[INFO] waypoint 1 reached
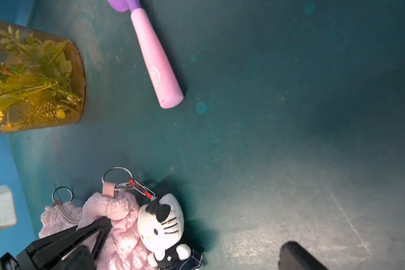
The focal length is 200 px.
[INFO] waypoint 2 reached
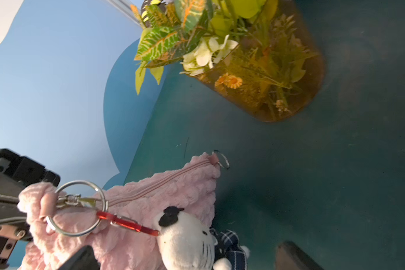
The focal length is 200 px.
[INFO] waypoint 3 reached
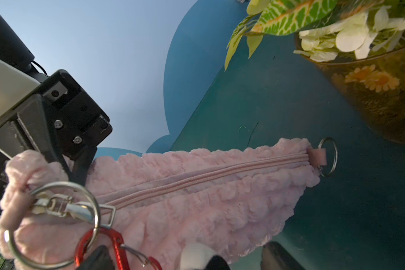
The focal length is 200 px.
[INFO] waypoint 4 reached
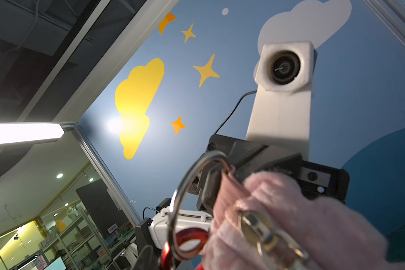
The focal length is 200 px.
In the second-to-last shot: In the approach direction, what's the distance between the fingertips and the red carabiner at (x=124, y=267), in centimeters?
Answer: 1.3 cm.
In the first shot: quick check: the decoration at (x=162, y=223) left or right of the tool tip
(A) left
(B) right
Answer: A
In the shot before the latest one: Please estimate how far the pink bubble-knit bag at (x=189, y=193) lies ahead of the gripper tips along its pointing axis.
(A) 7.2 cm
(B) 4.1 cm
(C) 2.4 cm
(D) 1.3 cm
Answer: A
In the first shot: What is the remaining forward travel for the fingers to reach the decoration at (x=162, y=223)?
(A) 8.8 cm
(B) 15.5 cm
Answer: A
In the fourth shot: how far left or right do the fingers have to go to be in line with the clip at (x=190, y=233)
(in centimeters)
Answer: Right 0.3 cm.
